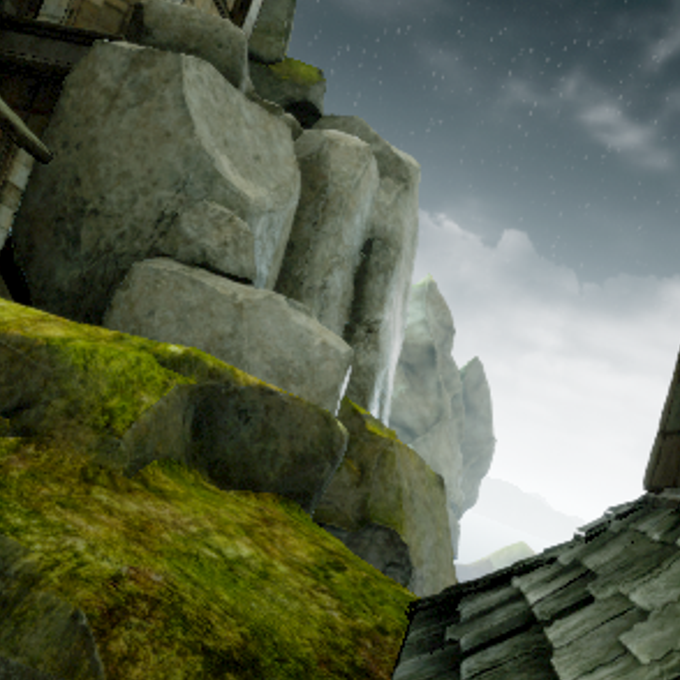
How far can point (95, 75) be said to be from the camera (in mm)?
14025

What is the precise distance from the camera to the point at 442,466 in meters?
66.8

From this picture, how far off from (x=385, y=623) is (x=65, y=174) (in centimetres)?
1130

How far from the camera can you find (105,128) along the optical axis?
44.8 feet

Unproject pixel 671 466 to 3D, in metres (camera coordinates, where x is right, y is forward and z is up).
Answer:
(2.20, 5.26, -0.84)

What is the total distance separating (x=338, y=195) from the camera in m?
18.0

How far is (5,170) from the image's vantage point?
1171cm

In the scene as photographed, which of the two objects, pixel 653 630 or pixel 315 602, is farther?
pixel 315 602

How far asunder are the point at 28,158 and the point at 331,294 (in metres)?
8.53

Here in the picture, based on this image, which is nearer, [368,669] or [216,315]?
[368,669]

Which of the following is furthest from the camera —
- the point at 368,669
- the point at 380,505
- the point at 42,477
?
the point at 380,505

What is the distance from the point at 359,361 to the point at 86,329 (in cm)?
1305

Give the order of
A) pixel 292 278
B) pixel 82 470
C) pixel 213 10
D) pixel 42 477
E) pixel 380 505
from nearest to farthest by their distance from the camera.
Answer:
pixel 42 477
pixel 82 470
pixel 380 505
pixel 292 278
pixel 213 10

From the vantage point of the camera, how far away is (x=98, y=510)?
16.1ft

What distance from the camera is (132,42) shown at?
612 inches

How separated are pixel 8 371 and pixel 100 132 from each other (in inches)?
350

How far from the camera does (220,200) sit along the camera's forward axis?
1355cm

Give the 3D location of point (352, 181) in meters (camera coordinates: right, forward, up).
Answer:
(0.21, 18.20, 3.89)

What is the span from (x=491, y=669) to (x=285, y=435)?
15.1 ft

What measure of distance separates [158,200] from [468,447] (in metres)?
67.9

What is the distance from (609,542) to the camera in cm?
430

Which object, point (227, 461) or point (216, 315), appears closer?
point (227, 461)

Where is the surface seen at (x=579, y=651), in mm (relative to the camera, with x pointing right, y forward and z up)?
(856, 2829, -1136)
